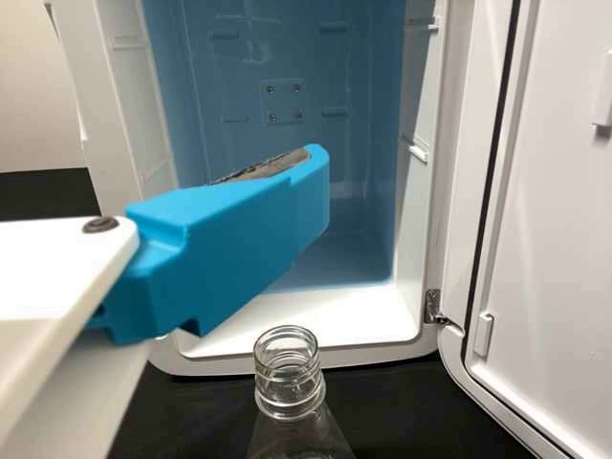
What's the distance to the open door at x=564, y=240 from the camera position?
225mm.
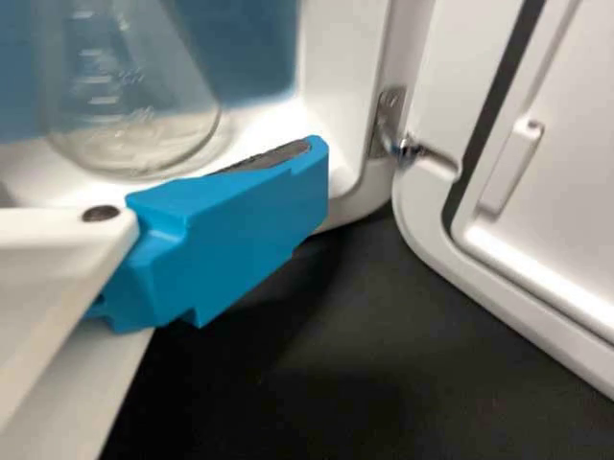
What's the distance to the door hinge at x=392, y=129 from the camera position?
165mm.
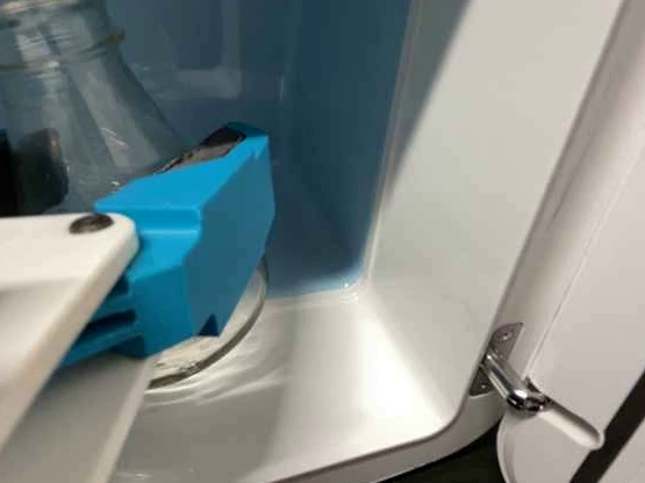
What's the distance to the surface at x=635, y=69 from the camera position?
118mm.
